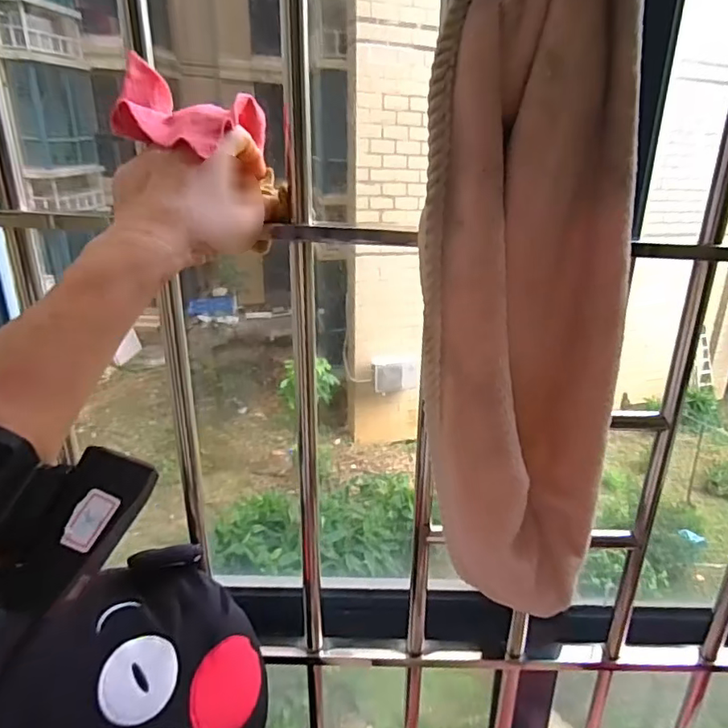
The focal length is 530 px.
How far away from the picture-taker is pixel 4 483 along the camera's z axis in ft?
0.807

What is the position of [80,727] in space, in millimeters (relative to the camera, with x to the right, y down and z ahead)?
(-205, 267, 448)

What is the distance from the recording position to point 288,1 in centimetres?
36.4

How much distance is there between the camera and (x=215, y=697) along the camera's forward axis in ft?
1.672

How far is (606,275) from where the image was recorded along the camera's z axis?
362 mm

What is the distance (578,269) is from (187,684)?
47.5 centimetres

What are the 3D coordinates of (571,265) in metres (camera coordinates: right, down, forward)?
(0.156, -0.074, 0.375)

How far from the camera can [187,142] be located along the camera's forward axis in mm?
356

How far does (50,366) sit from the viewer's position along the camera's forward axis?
0.277 m

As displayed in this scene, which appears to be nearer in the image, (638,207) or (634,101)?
(634,101)

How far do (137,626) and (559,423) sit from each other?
0.398 meters

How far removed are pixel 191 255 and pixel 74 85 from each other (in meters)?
0.311

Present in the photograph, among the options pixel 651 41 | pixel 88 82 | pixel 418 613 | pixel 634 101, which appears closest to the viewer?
pixel 634 101

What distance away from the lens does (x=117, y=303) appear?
299mm

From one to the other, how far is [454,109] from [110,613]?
1.618ft

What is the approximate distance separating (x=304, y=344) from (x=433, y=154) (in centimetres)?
19.8

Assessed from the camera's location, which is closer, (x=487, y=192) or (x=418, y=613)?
(x=487, y=192)

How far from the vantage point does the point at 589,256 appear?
1.201ft

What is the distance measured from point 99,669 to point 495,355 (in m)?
0.401

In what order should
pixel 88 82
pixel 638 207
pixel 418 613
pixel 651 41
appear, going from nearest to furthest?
pixel 651 41, pixel 638 207, pixel 88 82, pixel 418 613

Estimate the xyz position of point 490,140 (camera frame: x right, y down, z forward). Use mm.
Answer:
(83, -146, 328)

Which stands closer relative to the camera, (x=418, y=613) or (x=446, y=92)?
(x=446, y=92)

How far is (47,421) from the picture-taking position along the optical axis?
274 millimetres
